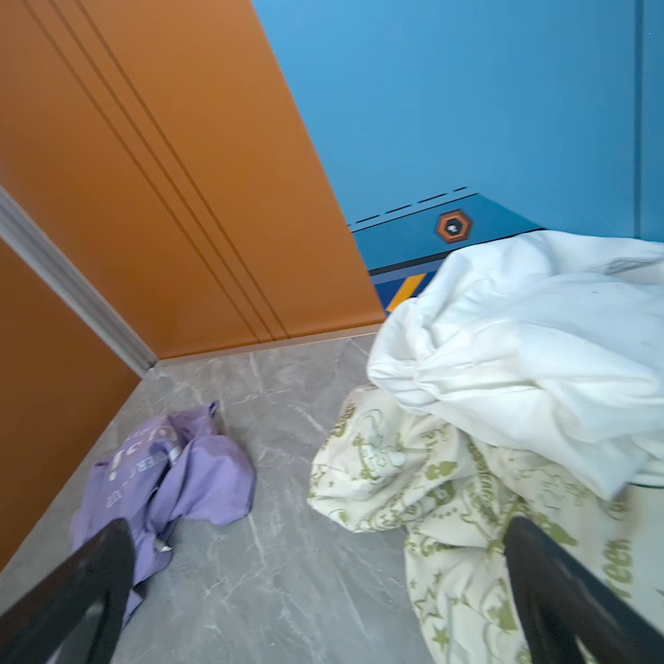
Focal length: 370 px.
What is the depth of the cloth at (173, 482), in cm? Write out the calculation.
Actual span ~ 24.4 cm
Edge pixels: (73, 547), (235, 443)
Span in the image = sqrt((235 - 73)**2 + (547 - 443)**2) = 193 px
Depth = focal length * actual span / span in the image = 370 * 24.4 / 193 = 46.8 cm
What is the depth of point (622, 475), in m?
0.21
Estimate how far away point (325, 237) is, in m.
0.55
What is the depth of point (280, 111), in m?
0.46
